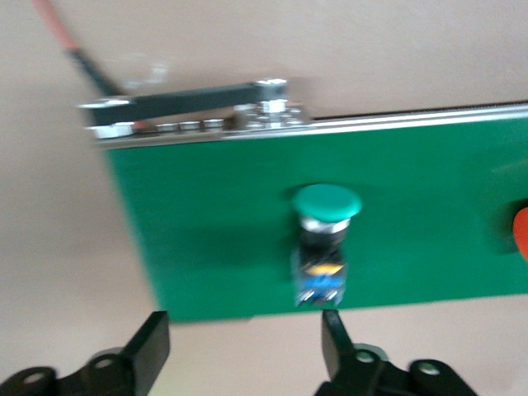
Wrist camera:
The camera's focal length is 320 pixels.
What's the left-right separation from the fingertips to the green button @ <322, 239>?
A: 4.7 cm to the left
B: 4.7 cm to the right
B
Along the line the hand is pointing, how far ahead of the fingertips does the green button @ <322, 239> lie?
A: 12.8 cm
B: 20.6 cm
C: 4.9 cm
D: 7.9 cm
C
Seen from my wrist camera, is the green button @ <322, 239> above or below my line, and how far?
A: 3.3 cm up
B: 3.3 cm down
A
